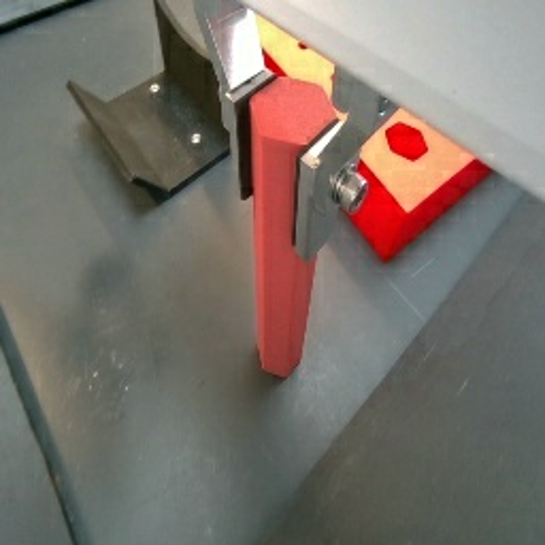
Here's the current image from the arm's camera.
Point 273,235 from point 233,203, distance in meters?
0.156 meters
Point 441,71 from point 309,373, distance in meters?
0.193 meters
Point 454,54 from point 126,26, distance in meters?
0.455 meters
How far away from the viewer does point 309,373 sit in meters?
0.238 meters
